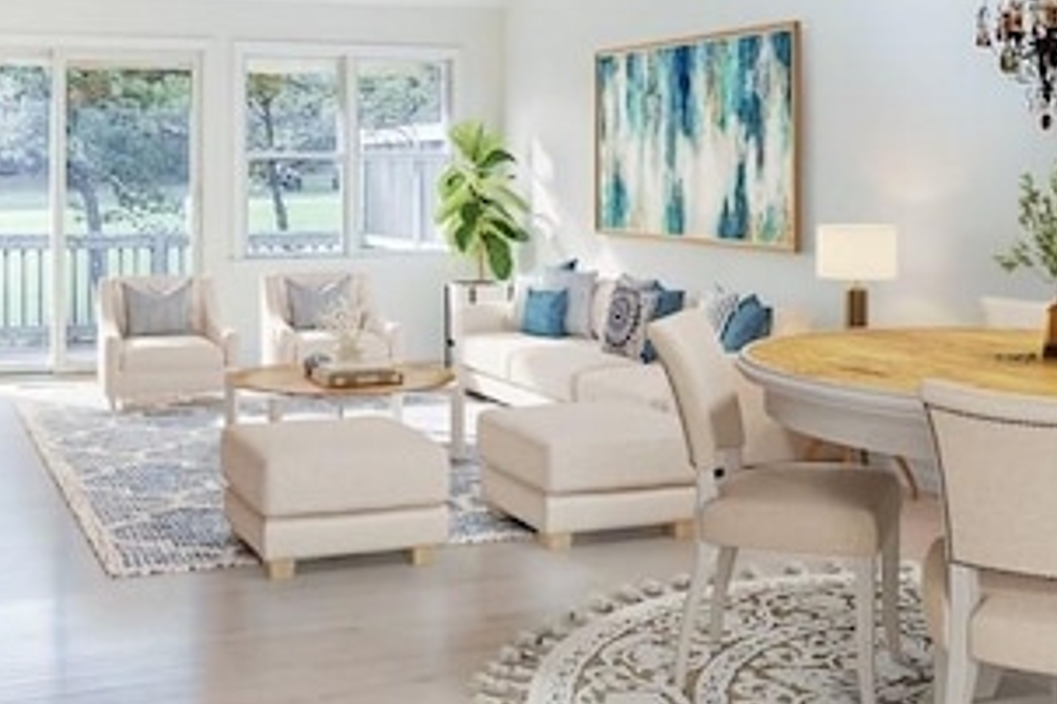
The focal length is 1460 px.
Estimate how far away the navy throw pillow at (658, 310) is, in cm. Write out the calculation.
Edge pixels: (655, 281), (647, 363)
Physical size ≈ 42.3 cm
Apparent size = √((655 − 647)² + (363 − 281)²) = 82 px
Depth = focal length × physical size ÷ apparent size = 1460 × 42.3 ÷ 82 = 753.1 cm
